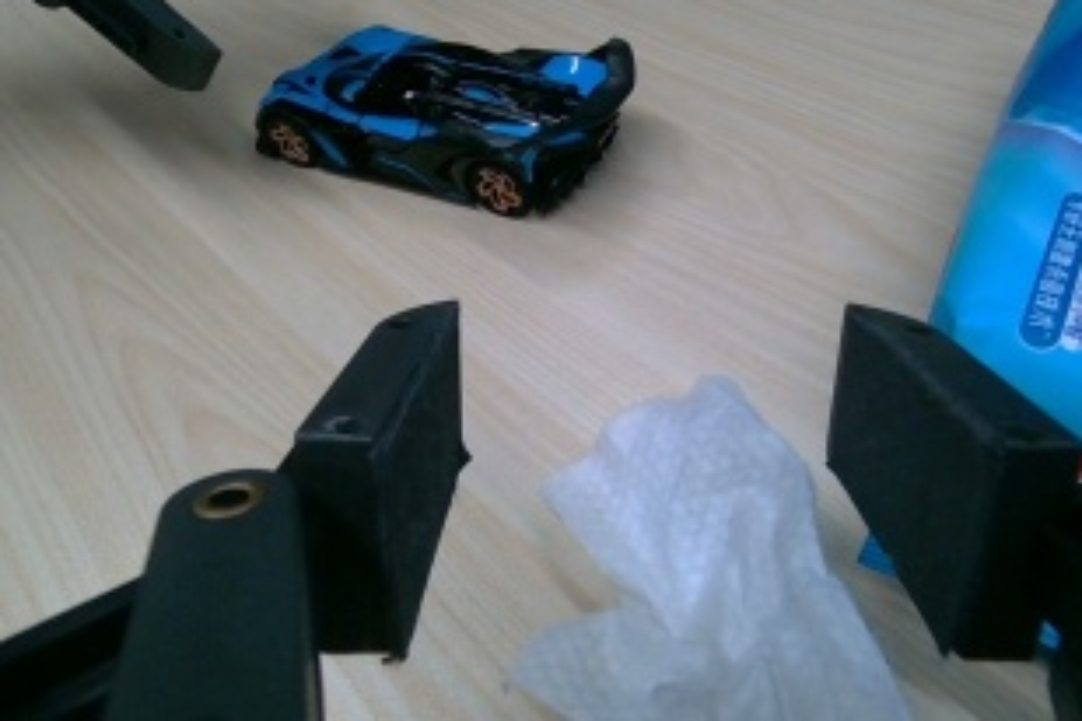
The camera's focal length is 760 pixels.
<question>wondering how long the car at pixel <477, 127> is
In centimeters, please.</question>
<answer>approximately 13.0 centimeters</answer>
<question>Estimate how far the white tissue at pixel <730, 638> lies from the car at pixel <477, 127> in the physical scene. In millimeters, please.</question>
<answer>approximately 173 millimeters</answer>
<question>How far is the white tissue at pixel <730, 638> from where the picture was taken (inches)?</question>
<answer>approximately 5.4 inches</answer>
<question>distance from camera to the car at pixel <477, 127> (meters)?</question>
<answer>approximately 0.248 meters</answer>
